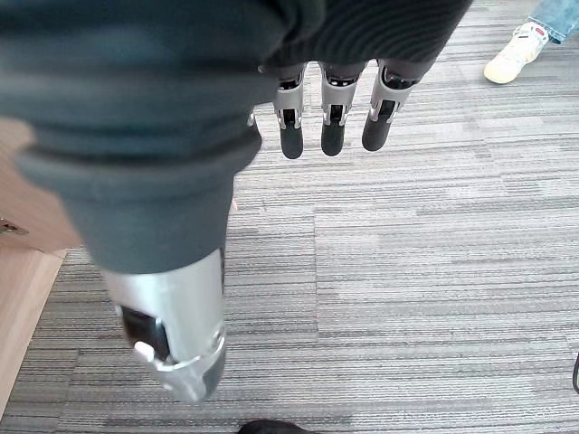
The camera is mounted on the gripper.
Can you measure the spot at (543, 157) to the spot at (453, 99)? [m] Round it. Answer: Around 0.25 meters, point to point.
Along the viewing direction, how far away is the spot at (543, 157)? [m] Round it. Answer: Its depth is about 0.67 meters.
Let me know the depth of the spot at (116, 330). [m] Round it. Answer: The camera is 0.57 meters from the spot at (116, 330).
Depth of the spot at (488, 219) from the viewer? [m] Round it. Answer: That's 0.61 meters.
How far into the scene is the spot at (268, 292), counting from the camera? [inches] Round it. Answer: Approximately 23 inches.
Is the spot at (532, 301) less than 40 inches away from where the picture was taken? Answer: yes
